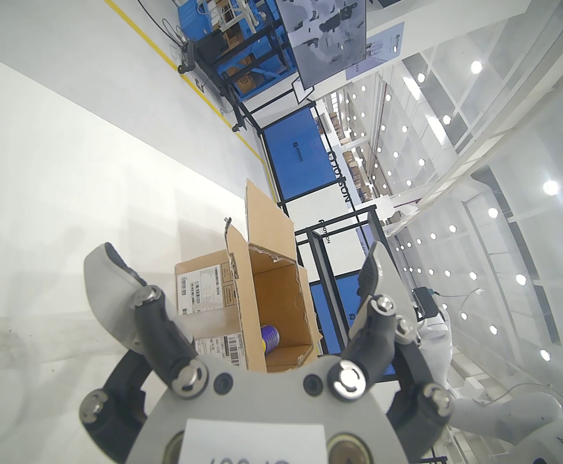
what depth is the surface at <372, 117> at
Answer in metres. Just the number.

5.16

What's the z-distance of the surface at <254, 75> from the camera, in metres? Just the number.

2.92

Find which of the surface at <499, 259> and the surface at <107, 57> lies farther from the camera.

surface at <499, 259>

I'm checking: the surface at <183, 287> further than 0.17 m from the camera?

yes

